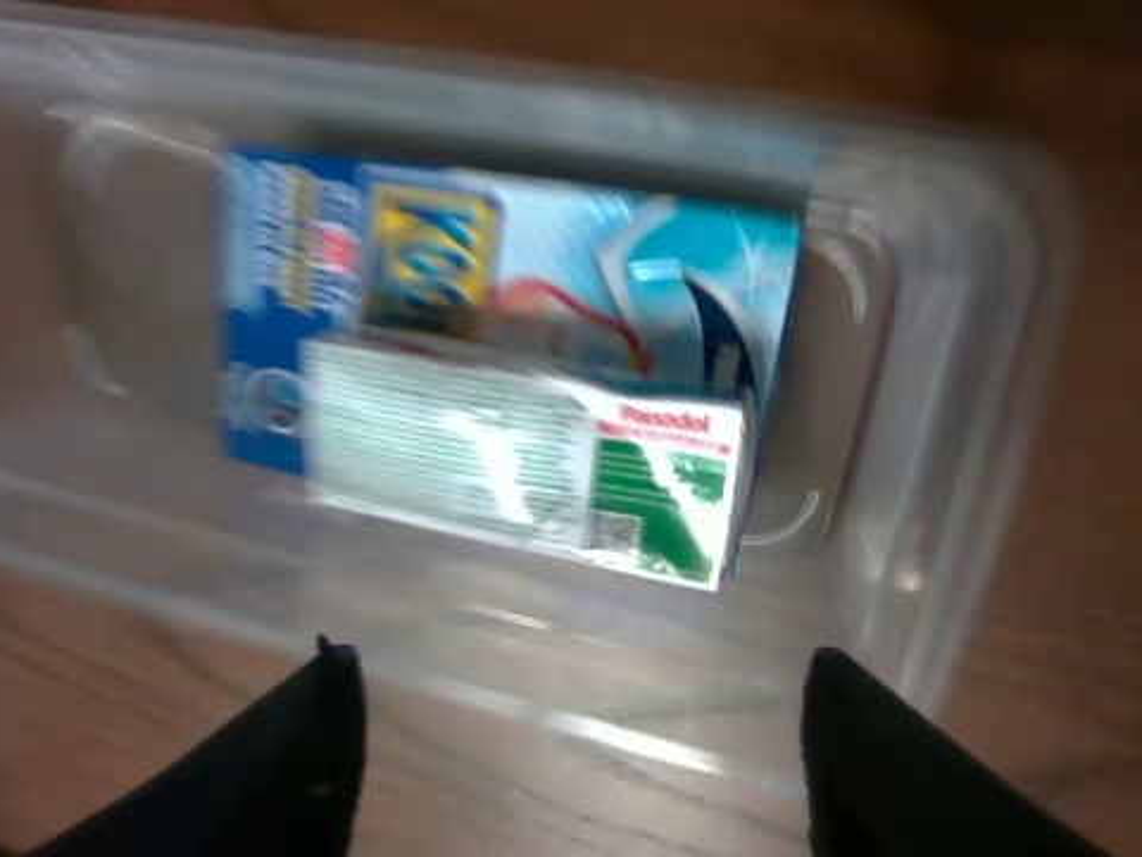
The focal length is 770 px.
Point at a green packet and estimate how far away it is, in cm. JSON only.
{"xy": [472, 443], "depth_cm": 19.6}
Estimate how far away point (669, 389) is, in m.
0.194
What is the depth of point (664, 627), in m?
0.259
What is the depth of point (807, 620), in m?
0.248
